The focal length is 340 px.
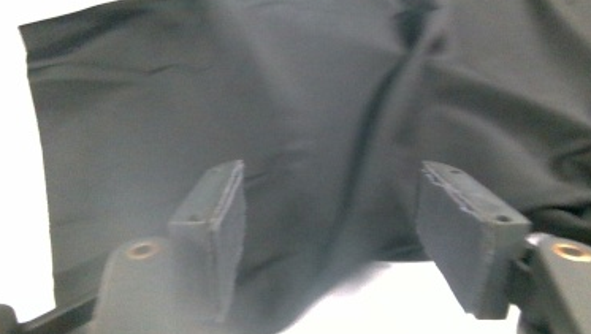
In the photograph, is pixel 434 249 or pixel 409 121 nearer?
pixel 434 249

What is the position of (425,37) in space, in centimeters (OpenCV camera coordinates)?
(7.1, -7.1, 18.7)

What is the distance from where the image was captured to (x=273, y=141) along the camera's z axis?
14.5cm

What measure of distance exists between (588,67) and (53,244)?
0.857 ft

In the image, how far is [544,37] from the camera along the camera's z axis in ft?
0.628

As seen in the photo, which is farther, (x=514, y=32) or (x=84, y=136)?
(x=514, y=32)

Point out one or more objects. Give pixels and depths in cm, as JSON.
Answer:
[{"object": "shorts", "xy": [282, 78], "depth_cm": 16.6}]

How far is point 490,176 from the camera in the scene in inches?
5.42

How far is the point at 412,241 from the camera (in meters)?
0.112

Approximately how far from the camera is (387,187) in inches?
5.03

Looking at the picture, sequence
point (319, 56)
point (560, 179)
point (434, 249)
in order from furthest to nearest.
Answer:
point (319, 56), point (560, 179), point (434, 249)

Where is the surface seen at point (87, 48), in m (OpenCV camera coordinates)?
(-0.106, -0.061, 0.176)

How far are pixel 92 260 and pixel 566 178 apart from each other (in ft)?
0.595

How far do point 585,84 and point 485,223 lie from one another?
0.161 meters

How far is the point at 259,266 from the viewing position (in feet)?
0.358

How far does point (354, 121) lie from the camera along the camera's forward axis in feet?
0.512

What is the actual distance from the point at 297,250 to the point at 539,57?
6.78 inches

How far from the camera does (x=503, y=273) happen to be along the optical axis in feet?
0.220
